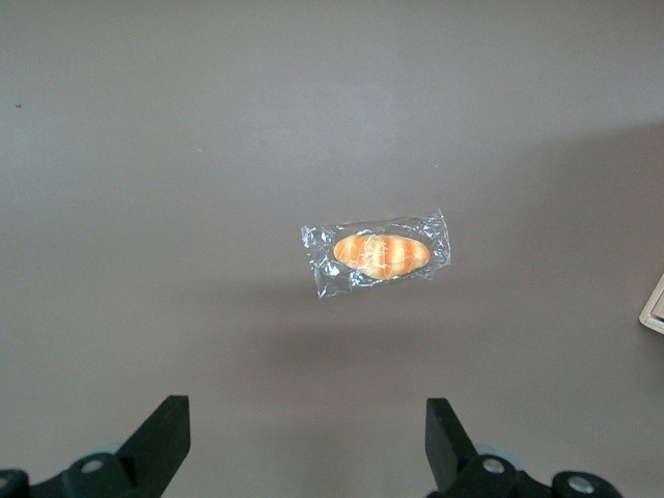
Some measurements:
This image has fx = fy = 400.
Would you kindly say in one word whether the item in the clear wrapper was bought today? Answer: Unknown
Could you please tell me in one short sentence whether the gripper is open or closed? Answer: The gripper is open.
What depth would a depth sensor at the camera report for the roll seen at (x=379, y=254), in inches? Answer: 21.2 in
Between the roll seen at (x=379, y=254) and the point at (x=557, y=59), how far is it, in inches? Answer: 13.9 in
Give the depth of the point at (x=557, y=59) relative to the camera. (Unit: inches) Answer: 21.0 in
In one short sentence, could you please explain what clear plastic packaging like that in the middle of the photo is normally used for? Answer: It is normally used to wrap an item and keep it clean and protected.
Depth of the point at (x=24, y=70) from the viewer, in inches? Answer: 21.3 in
